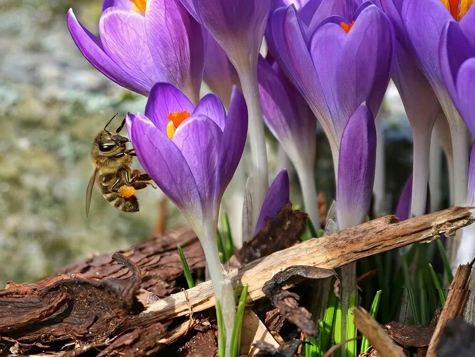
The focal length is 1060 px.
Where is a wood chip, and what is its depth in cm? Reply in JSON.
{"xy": [447, 316], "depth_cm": 20.0}
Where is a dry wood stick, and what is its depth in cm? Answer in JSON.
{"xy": [316, 258], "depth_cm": 20.8}
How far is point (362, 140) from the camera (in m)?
0.203
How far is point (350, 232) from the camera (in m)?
0.209
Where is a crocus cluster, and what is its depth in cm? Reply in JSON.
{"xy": [437, 68], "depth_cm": 19.8}
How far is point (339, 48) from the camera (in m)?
0.198
